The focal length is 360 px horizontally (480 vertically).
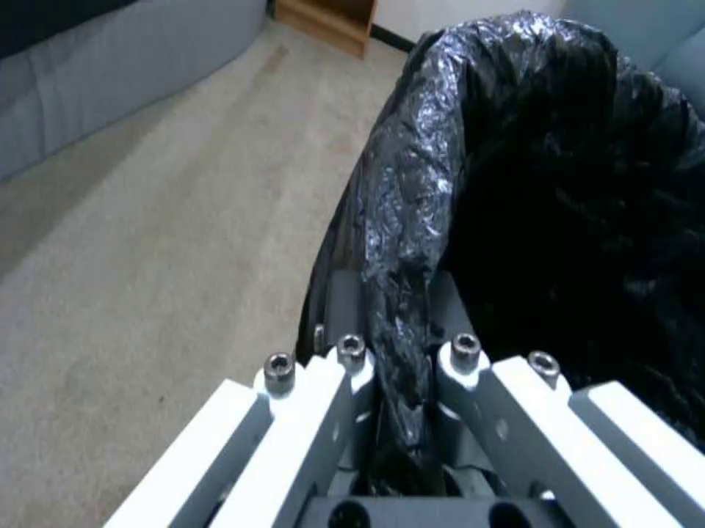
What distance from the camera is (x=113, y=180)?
68.0cm

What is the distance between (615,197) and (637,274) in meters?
0.042

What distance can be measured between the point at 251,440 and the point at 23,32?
2.214ft

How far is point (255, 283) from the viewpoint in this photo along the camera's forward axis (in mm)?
652

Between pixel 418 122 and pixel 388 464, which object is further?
pixel 418 122

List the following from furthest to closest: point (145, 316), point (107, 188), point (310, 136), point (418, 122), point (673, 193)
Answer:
point (310, 136) → point (107, 188) → point (145, 316) → point (673, 193) → point (418, 122)

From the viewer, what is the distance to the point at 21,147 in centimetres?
60.2

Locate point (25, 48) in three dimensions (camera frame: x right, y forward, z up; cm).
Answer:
(-48.0, 52.0, 23.7)

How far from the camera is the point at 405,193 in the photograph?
109mm

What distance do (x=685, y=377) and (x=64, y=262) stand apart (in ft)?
2.393

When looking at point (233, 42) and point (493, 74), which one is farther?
point (233, 42)

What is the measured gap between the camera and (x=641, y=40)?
4.978ft

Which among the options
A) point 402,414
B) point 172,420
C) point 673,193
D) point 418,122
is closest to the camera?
point 402,414

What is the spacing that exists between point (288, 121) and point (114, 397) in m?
0.726

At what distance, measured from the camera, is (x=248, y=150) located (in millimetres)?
883

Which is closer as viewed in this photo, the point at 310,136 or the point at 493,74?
the point at 493,74

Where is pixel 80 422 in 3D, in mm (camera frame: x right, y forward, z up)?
(-338, 440, -148)

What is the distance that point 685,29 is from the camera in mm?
1477

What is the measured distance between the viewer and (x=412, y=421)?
0.289ft

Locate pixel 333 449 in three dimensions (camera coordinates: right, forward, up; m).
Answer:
(-0.004, 0.079, -0.031)

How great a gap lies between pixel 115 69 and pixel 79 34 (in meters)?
0.101

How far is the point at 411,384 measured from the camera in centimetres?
9.0

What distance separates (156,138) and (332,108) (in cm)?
56.0
